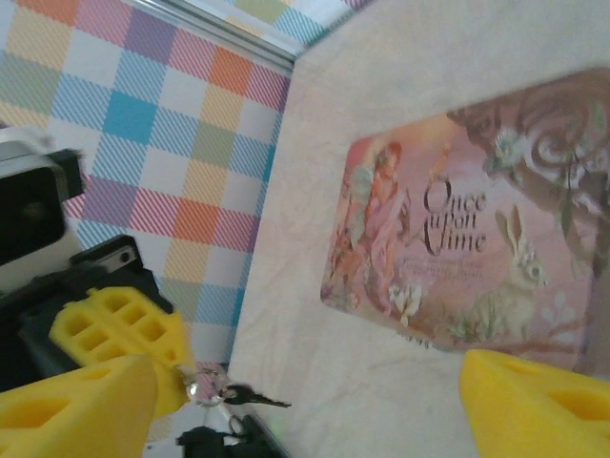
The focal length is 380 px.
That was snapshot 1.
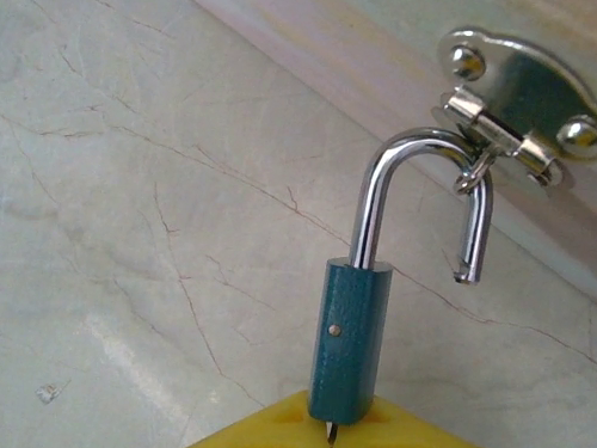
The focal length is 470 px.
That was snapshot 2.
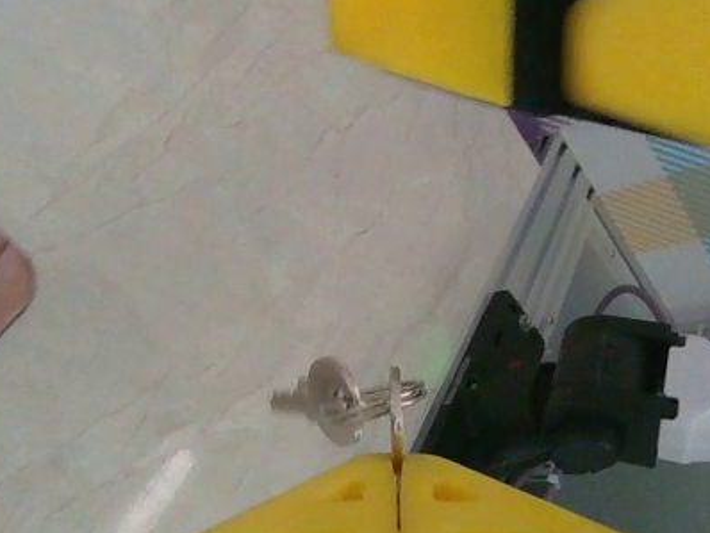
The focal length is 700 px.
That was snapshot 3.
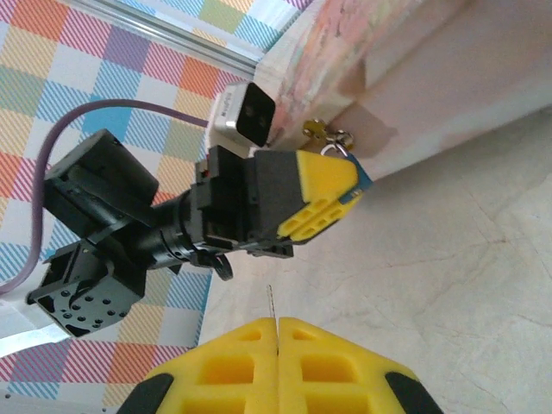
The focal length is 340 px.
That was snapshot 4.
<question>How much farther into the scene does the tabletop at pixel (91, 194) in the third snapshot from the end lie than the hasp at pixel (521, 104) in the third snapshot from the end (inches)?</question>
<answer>My estimate is 3.5in.</answer>
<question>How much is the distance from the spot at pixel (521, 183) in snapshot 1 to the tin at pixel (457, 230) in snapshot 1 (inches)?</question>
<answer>About 2.1in.</answer>
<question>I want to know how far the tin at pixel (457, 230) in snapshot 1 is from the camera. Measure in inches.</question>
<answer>It's 10.5in away.</answer>
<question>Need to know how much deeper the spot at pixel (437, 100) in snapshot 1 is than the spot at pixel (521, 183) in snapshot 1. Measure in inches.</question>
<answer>Estimated 7.8in.</answer>
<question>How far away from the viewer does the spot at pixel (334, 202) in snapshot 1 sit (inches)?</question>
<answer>The camera is 22.7in from the spot at pixel (334, 202) in snapshot 1.</answer>
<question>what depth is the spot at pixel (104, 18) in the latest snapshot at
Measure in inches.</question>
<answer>About 30.5in.</answer>
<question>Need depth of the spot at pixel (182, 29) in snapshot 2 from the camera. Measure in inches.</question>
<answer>6.0in, roughly.</answer>
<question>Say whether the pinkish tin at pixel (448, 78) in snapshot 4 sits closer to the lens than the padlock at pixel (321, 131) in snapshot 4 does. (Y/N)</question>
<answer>Y</answer>
